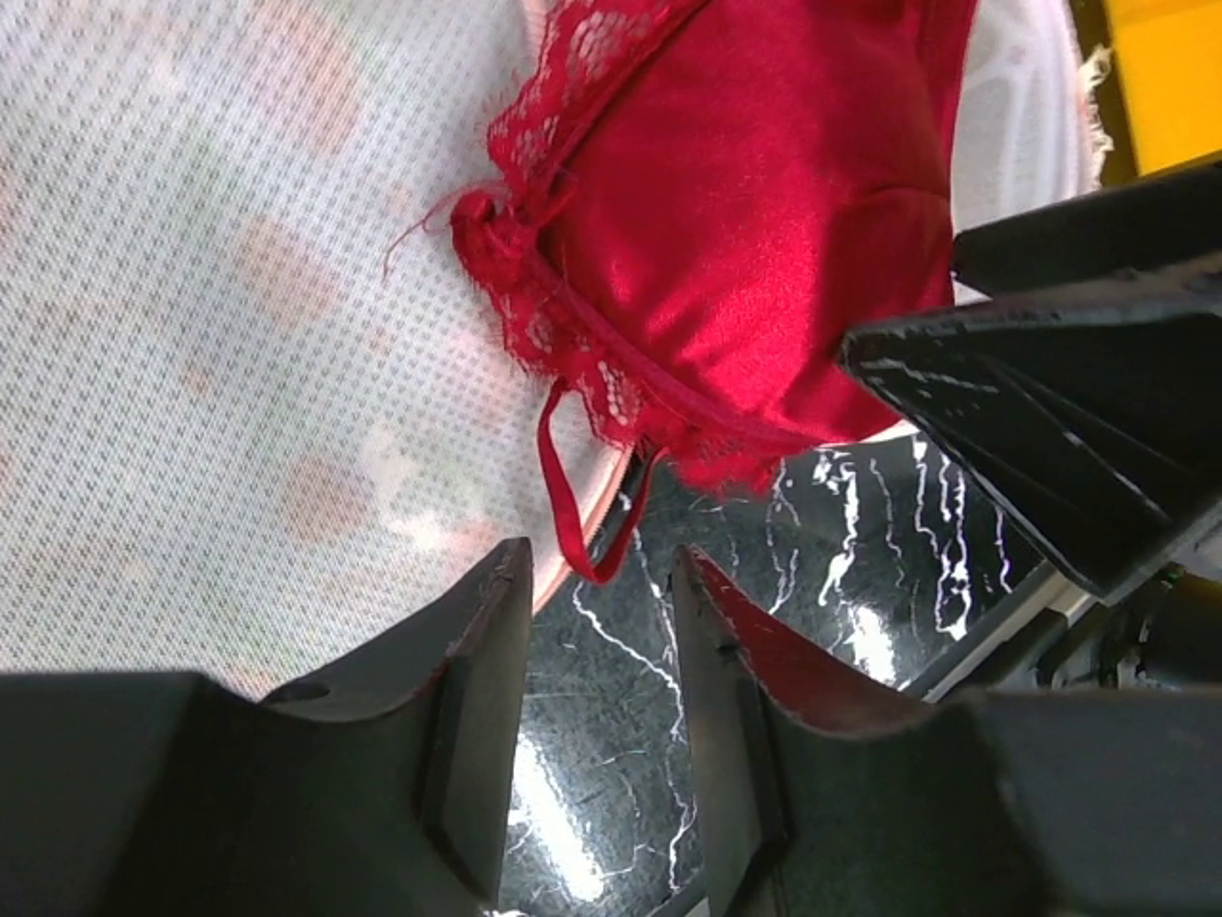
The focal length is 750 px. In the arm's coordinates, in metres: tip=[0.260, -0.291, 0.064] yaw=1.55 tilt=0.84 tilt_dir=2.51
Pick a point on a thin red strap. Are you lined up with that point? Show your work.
Thin red strap: pixel (566, 514)
Where the gripper would land, going straight down: (493, 501)
Gap right in the image ~ 0.011 m
Gap up in the image ~ -0.001 m
Image right, in the arm's axes = (cos(yaw), sin(yaw)) = (cos(1.55), sin(1.55)) = (0.021, 1.000)
Image up, in the arm's axes = (-sin(yaw), cos(yaw)) = (-1.000, 0.021)
Move = gap right * image right + gap up * image up = 0.011 * (0.021, 1.000) + (-0.001) * (-1.000, 0.021) = (0.001, 0.011) m
Target = tip + move = (0.260, -0.291) + (0.001, 0.011) = (0.261, -0.280) m
Distance to move = sqrt(0.001**2 + 0.011**2) = 0.011 m
Lined up (within 0.02 m)? 0.011 < 0.02, so yes
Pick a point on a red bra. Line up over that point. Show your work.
Red bra: pixel (722, 195)
Where the gripper would land, going straight down: (493, 501)
Gap right in the image ~ 0.038 m
Gap up in the image ~ 0.075 m
Image right, in the arm's axes = (cos(yaw), sin(yaw)) = (cos(1.55), sin(1.55)) = (0.021, 1.000)
Image up, in the arm's axes = (-sin(yaw), cos(yaw)) = (-1.000, 0.021)
Move = gap right * image right + gap up * image up = 0.038 * (0.021, 1.000) + 0.075 * (-1.000, 0.021) = (-0.074, 0.040) m
Target = tip + move = (0.260, -0.291) + (-0.074, 0.040) = (0.186, -0.251) m
Distance to move = sqrt((-0.074)**2 + 0.040**2) = 0.084 m
Lined up already (within 0.02 m)? 0.084 >= 0.02, so no
